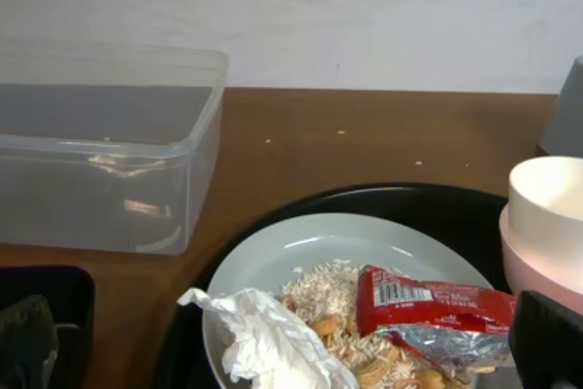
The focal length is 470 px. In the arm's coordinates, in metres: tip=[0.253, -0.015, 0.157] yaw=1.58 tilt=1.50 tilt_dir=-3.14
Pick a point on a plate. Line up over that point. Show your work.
Plate: pixel (300, 246)
Going straight down, the gripper lands: below the image
Offset right in the image ~ 0.020 m
Offset up in the image ~ 0.201 m
Image right, in the arm's axes = (cos(yaw), sin(yaw)) = (cos(1.58), sin(1.58)) = (-0.009, 1.000)
Image up, in the arm's axes = (-sin(yaw), cos(yaw)) = (-1.000, -0.009)
Move = offset right * image right + offset up * image up = 0.020 * (-0.009, 1.000) + 0.201 * (-1.000, -0.009) = (-0.201, 0.018) m
New position = tip + move = (0.253, -0.015) + (-0.201, 0.018) = (0.052, 0.003) m
Length of the move = sqrt((-0.201)**2 + 0.018**2) = 0.202 m
Lined up before the move (within 0.02 m)? 0.202 >= 0.02, so no
